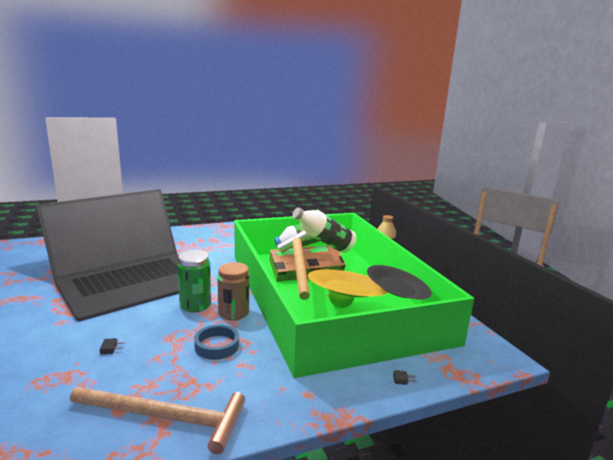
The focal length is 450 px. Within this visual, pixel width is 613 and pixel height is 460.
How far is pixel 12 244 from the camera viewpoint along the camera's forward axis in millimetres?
1399

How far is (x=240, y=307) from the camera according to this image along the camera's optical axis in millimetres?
1032

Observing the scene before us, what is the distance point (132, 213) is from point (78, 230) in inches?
6.07

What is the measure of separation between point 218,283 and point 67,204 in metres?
0.526

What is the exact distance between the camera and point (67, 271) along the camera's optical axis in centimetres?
118.2

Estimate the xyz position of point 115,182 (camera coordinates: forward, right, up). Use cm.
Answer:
(237.6, -102.0, 25.1)

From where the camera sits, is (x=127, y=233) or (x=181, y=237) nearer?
(x=127, y=233)

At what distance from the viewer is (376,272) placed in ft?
3.487

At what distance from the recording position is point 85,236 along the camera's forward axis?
1224mm

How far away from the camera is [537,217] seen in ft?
8.335

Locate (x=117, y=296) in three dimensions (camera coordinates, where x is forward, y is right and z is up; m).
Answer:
(1.100, -0.466, -0.164)

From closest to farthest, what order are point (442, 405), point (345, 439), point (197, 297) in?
point (345, 439) → point (442, 405) → point (197, 297)

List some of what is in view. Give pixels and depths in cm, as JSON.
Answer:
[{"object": "plug", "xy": [109, 346], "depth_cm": 90.4}, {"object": "hammer", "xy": [299, 261], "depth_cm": 112.7}, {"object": "laptop", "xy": [110, 251], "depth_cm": 125.3}, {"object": "jar", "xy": [233, 290], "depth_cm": 101.0}]

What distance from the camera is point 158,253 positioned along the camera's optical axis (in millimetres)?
1329

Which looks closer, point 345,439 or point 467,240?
point 345,439

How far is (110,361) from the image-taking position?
0.881 m

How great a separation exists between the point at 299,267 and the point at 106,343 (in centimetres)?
45.9

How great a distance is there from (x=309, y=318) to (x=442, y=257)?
2.119 feet
